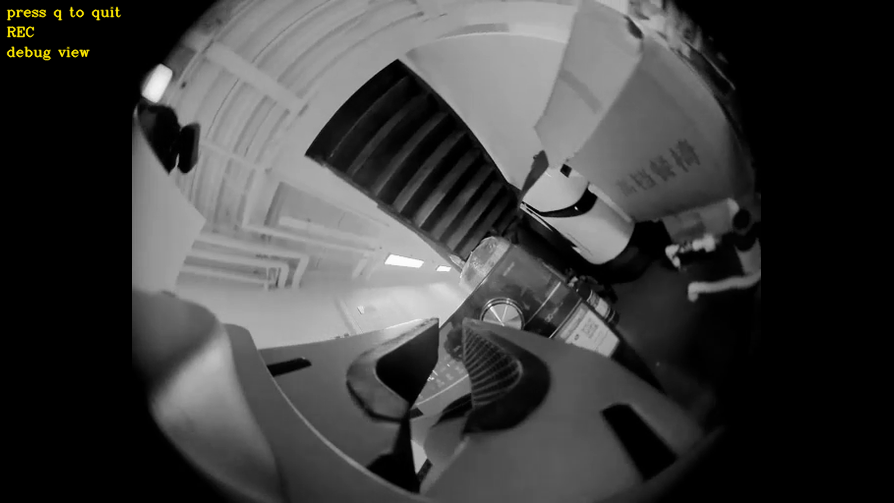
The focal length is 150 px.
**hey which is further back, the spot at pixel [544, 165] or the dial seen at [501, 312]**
The spot at pixel [544, 165].

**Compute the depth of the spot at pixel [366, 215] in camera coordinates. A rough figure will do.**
Roughly 1.6 m.

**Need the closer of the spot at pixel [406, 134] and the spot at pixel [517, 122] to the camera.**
The spot at pixel [517, 122].

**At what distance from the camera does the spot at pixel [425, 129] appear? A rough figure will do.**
Roughly 1.2 m.

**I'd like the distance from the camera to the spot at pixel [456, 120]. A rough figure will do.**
Roughly 1.3 m.

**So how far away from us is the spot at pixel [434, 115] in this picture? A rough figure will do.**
Roughly 1.2 m.

